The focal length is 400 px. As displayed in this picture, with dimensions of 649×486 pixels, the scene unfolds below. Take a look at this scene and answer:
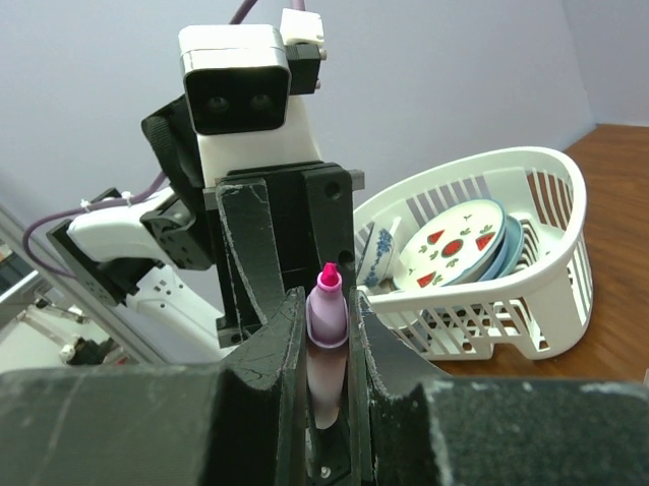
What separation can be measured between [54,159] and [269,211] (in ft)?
2.08

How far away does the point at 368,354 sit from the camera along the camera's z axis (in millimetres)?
85

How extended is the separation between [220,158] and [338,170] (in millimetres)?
56

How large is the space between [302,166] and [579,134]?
89.4 cm

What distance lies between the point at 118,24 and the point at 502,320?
2.226 ft

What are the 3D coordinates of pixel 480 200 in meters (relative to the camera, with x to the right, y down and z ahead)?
(0.255, -0.069, 0.649)

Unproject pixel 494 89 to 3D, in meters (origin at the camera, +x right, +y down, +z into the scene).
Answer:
(0.336, -0.302, 0.781)

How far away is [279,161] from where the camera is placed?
0.20 m

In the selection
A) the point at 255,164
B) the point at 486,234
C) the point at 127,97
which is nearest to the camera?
the point at 255,164

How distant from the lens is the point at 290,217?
0.19 m

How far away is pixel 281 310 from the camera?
0.12 metres

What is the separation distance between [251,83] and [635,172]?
0.73m

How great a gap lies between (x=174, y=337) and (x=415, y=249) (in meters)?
0.49

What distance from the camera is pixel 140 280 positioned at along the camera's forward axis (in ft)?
1.64

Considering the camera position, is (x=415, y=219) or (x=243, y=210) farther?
(x=415, y=219)

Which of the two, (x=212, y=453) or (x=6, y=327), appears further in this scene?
(x=6, y=327)

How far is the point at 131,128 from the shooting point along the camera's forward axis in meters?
0.65

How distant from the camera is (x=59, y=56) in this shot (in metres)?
0.60

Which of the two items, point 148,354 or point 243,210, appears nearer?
point 243,210

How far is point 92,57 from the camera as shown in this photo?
60.7 centimetres

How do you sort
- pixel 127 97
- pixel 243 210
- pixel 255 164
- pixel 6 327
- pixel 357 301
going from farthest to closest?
pixel 6 327 > pixel 127 97 > pixel 255 164 > pixel 243 210 > pixel 357 301

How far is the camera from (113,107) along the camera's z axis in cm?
63.6

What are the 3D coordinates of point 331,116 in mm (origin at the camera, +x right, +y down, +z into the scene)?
(12, -231, 734)
